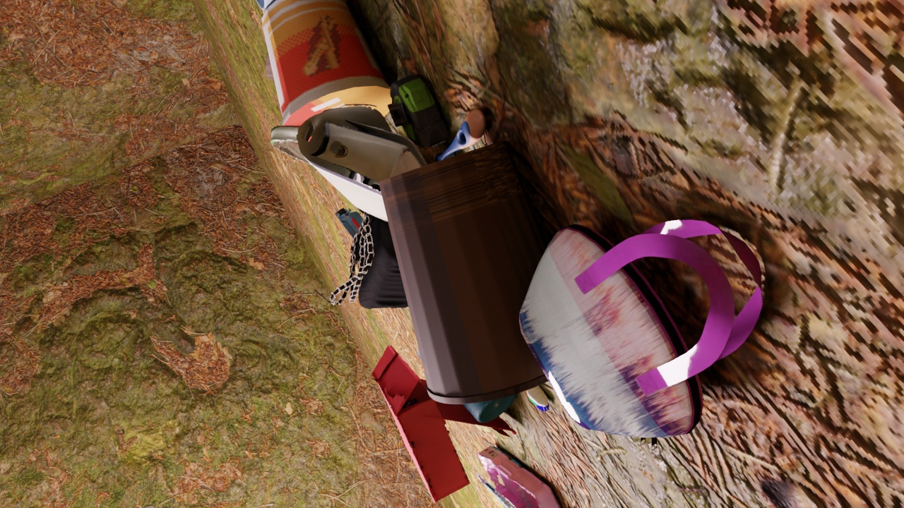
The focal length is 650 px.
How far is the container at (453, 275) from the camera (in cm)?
49.9
